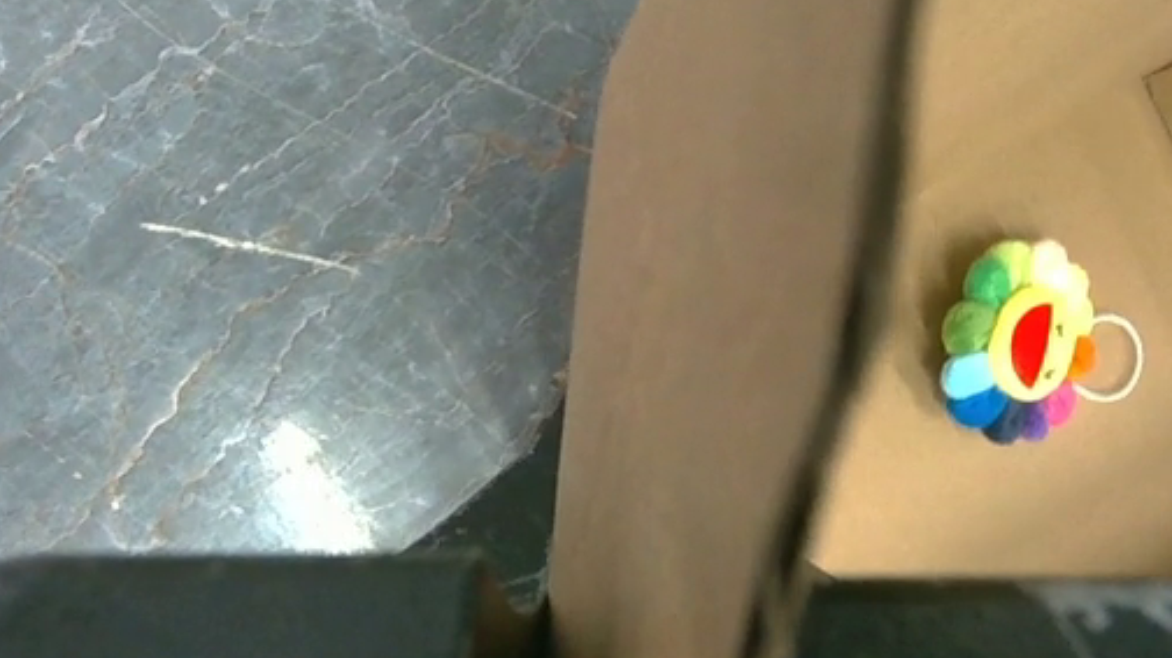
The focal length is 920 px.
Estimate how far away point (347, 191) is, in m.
0.30
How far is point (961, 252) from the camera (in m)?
0.33
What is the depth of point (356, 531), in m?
0.29
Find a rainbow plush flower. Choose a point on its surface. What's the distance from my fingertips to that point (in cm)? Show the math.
Where the fingertips would meet: at (605, 396), depth ~ 14.9 cm
Rainbow plush flower: at (1017, 338), depth ~ 30.6 cm
Forward = object depth - fingertip depth = 30.6 - 14.9 = 15.7 cm
Right of the fingertips ~ 13.7 cm
Down from the fingertips ~ 0.0 cm
Distance = sqrt(forward**2 + right**2 + down**2) = sqrt(15.7**2 + 13.7**2 + 0.0**2) = 20.8 cm
